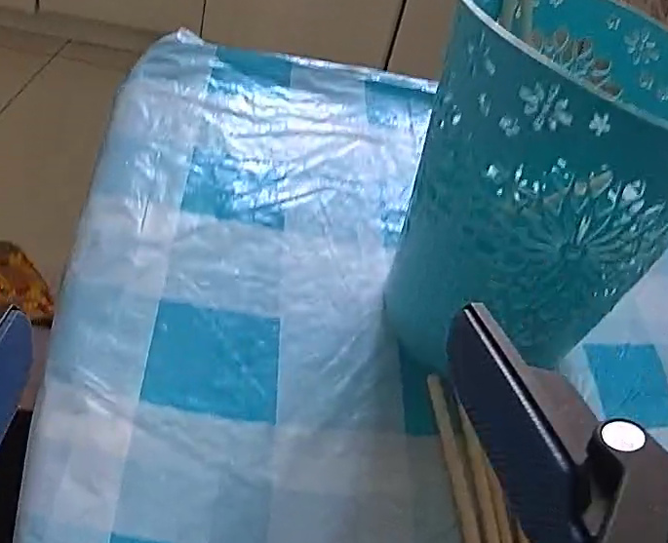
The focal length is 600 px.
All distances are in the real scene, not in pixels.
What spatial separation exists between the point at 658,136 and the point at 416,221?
114 millimetres

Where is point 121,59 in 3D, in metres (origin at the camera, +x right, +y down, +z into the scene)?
(-0.438, -0.433, 1.130)

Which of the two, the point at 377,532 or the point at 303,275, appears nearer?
the point at 377,532

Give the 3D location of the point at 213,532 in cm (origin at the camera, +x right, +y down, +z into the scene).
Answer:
(-4.0, 9.7, 20.3)

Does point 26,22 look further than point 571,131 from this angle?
Yes

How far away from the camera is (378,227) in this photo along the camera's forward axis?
1.102 feet

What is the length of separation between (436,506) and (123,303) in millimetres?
161

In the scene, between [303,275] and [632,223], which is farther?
[303,275]

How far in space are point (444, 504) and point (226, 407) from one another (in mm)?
99

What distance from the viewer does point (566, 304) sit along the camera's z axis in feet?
0.730

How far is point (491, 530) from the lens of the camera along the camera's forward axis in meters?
0.225

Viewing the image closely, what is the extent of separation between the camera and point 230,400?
0.795 ft

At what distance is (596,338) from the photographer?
1.043ft

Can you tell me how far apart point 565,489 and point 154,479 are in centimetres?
17.1

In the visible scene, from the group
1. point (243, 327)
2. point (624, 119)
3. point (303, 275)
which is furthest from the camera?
point (303, 275)

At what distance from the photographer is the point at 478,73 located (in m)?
0.189

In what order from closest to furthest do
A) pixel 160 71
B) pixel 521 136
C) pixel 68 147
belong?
1. pixel 521 136
2. pixel 160 71
3. pixel 68 147

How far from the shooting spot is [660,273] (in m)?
0.370

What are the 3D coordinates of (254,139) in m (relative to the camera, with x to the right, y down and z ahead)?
(-0.048, -0.080, 0.357)

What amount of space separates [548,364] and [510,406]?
0.618ft

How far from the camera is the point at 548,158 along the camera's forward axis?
0.182 meters

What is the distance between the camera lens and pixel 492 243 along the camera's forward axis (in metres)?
0.216

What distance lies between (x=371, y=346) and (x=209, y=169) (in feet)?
0.447
